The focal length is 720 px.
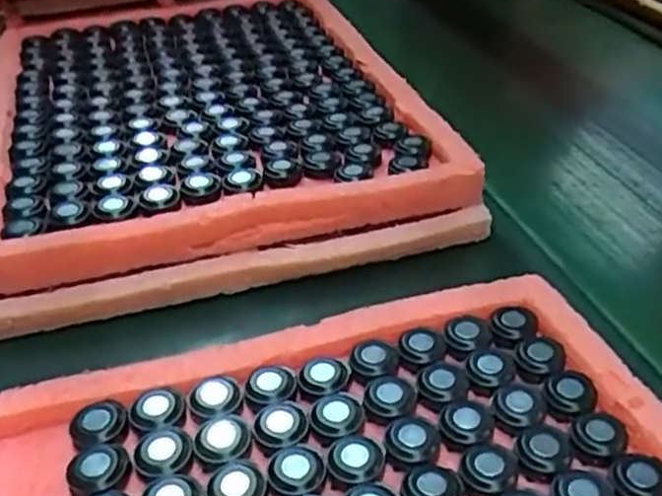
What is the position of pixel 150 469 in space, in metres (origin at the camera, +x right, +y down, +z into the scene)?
(-0.091, 0.111, 0.360)

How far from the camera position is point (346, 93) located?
67.8cm

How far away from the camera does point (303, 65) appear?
74.7 cm

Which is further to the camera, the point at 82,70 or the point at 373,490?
the point at 82,70

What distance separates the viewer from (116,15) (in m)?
0.882

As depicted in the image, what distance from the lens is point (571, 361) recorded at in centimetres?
41.6

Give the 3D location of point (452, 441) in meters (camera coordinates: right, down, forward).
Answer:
(0.064, 0.101, 0.374)

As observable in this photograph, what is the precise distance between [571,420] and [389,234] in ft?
0.657

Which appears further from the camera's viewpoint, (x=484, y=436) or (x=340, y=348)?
(x=340, y=348)

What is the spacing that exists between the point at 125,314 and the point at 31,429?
0.124 m

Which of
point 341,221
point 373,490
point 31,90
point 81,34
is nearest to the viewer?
point 373,490

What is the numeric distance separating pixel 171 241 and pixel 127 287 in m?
0.044

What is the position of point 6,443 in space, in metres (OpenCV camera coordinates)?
(-0.175, 0.105, 0.389)

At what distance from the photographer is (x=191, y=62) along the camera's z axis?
76.1 cm

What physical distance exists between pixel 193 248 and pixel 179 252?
0.010m

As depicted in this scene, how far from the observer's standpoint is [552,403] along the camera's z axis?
39.1 centimetres

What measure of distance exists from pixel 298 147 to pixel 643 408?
0.335 m

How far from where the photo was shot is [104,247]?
493 mm

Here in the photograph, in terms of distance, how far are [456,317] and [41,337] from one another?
0.277 metres

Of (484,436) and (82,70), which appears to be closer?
(484,436)

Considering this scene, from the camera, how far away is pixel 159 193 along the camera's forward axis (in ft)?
1.758

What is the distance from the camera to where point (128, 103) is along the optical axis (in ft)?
2.230

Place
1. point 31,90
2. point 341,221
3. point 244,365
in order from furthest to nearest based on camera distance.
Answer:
point 31,90
point 341,221
point 244,365
